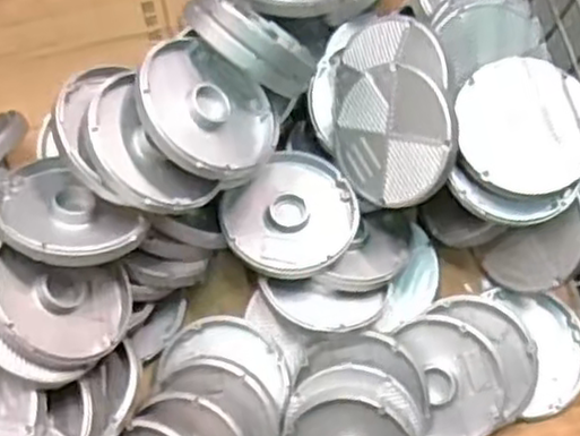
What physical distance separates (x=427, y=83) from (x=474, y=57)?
8.2 cm

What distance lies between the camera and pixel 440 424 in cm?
82.1

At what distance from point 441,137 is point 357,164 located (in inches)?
4.10

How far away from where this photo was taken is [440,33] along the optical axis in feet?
2.574

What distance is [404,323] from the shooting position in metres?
0.863

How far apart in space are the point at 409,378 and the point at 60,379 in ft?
1.118

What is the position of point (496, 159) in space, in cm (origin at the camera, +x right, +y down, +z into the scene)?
(19.7, -5.6, 76.5)

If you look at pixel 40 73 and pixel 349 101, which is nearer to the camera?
pixel 349 101

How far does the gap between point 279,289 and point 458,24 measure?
0.320 metres

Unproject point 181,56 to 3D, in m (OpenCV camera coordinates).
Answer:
(-0.102, -0.151, 0.751)

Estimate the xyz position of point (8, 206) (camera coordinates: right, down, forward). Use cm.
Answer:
(-26.1, -1.0, 74.5)

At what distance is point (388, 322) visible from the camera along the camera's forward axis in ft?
2.839

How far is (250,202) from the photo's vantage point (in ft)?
2.756

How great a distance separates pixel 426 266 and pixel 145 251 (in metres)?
0.307

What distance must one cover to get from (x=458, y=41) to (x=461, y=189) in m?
0.148

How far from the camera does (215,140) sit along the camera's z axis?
73.1 centimetres

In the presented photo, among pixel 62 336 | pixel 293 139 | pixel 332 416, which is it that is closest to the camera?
pixel 62 336

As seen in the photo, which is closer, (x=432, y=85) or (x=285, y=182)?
(x=432, y=85)

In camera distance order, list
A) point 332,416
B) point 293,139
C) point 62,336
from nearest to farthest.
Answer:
point 62,336
point 332,416
point 293,139

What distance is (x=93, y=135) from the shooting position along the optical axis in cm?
70.2

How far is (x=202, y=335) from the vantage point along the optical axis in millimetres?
870

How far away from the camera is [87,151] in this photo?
704mm
